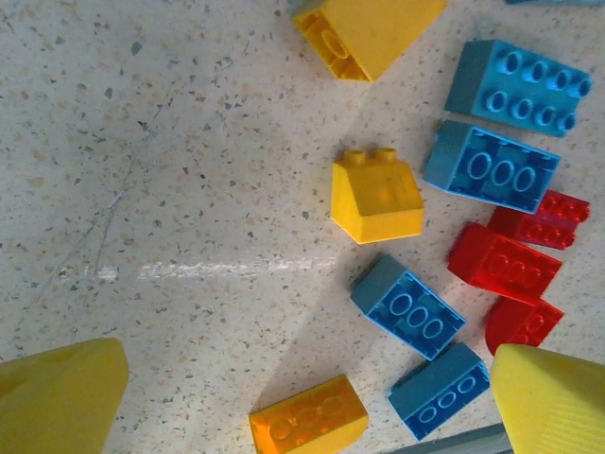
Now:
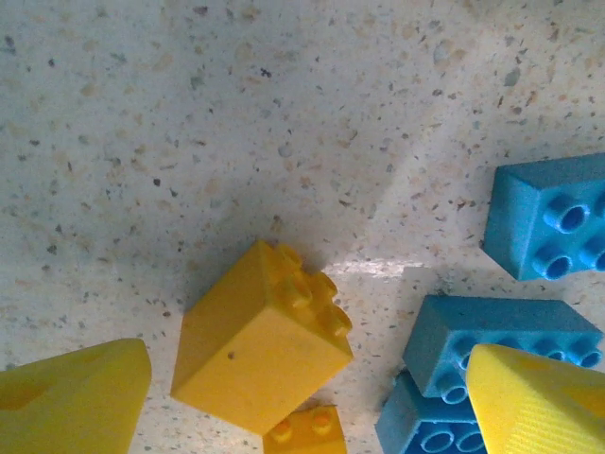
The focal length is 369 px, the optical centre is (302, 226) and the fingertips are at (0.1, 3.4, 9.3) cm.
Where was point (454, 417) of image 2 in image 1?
[494, 132]
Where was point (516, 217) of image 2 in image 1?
out of view
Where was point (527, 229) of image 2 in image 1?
out of view
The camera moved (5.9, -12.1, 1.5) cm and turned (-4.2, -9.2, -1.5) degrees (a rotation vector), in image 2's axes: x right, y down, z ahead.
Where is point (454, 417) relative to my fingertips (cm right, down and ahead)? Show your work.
Same point in image 1: (494, 132)
Lens distortion: small
Without the rotation = (494, 132) rotated by (4.2, 9.2, 1.5) degrees = (586, 97)
Disparity in y = 97 - 417 = -320 px
Pixels from centre = 97 - 226 = -129 px
Depth = (focal length · move down - pixels from centre · move ahead) / disparity = (369 · (-12.1) - (-129) · 1.5) / (-320) = (-4464.9 - (-193.5)) / (-320) = -4271.4 / (-320) = 13.3 cm
Right of the camera = (x - centre x) · depth / focal length = (454 - 302) · 13.3 / 369 = 5.5 cm
Down from the camera = (y - centre y) · depth / focal length = (417 - 226) · 13.3 / 369 = 6.9 cm
From the fingertips = (right, down, depth) - fingertips = (5.5, 6.9, 13.3) - (0.1, 3.4, 9.3) = (5.4, 3.5, 4.0) cm
Would closing now pinch that exact spot? no
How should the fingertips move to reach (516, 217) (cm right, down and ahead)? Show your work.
Same point in image 1: out of view, so can't triangulate
Estimated depth ≈ 10.9 cm
Right of the camera = (x - centre x) · depth / focal length = (516 - 302) · 10.9 / 369 = 6.3 cm
Down from the camera = (y - centre y) · depth / focal length = (217 - 226) · 10.9 / 369 = -0.3 cm
From the fingertips = (right, down, depth) - fingertips = (6.3, -0.3, 10.9) - (0.1, 3.4, 9.3) = (6.2, -3.7, 1.6) cm
Would closing now pinch that exact spot? no
